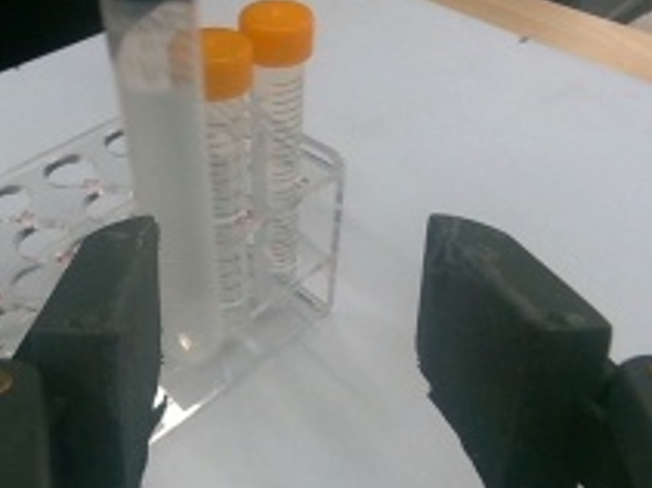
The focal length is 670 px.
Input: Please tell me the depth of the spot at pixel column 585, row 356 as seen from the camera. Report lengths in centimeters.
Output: 7.4
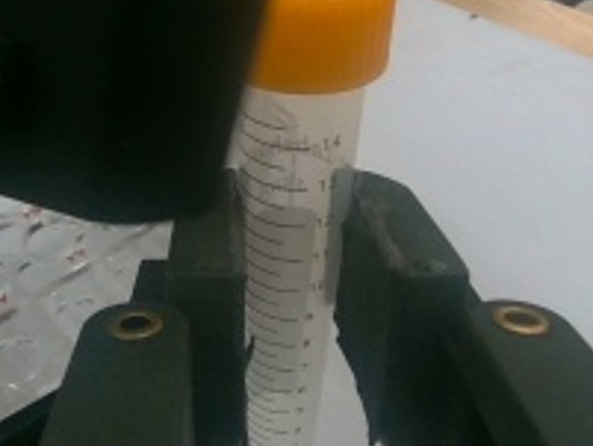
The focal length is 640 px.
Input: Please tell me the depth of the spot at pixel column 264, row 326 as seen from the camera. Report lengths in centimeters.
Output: 10.0
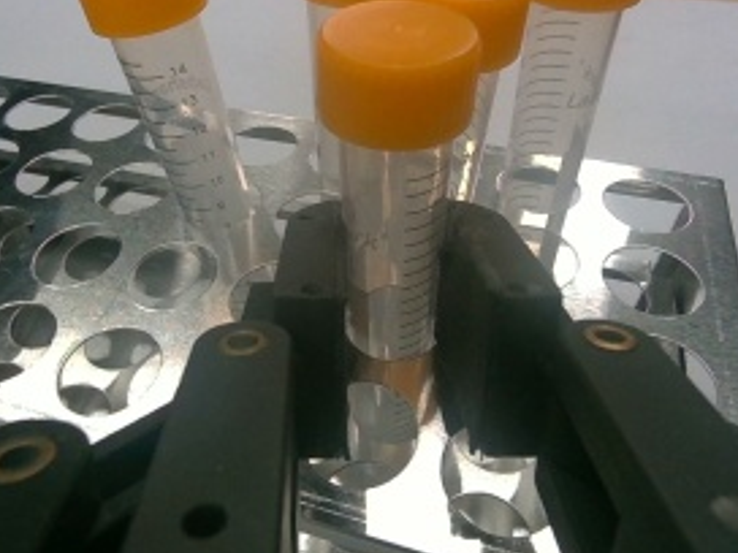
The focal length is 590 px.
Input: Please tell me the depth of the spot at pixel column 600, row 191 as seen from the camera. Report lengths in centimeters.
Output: 13.8
